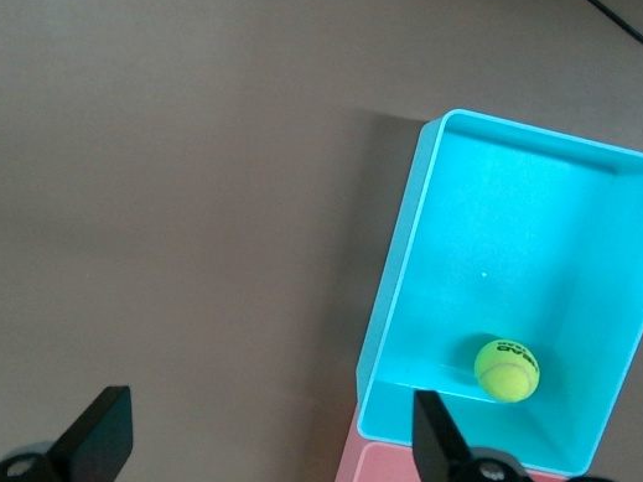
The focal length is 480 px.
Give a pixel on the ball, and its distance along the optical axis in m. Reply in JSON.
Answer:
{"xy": [506, 368], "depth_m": 0.510}

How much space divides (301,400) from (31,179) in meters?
0.388

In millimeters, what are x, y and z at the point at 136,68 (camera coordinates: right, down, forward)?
(-187, -175, 474)

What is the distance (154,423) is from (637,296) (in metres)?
0.536

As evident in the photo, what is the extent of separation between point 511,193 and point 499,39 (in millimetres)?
161

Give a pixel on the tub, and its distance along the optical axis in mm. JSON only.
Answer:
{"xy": [405, 260], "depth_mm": 435}

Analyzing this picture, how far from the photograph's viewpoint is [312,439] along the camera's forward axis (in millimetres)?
582

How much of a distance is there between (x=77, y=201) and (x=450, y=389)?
47.3 cm

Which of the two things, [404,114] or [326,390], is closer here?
[404,114]

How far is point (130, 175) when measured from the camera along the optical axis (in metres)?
0.499

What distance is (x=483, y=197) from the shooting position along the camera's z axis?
52.4 centimetres

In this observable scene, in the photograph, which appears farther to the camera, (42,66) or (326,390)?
(326,390)

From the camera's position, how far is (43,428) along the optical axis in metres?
0.561

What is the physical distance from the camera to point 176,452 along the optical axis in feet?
1.894

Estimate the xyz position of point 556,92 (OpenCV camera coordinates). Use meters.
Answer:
(0.246, -0.156, 0.502)

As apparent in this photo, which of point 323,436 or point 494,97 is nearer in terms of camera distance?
point 494,97

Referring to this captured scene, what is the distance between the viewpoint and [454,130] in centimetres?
50.3

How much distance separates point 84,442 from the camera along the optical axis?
118 millimetres

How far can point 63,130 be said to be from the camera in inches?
19.08
